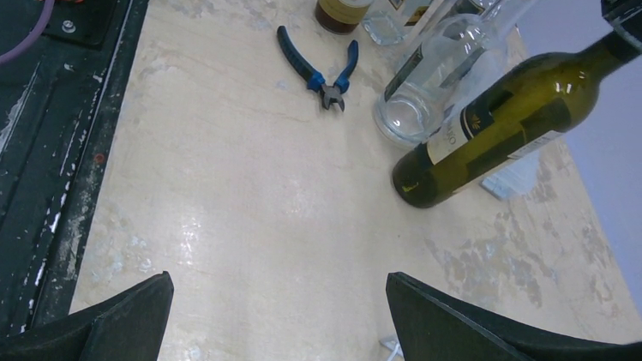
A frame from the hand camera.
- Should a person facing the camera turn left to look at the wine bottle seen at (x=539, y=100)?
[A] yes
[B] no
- A
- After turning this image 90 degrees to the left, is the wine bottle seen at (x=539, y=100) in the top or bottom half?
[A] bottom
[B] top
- B
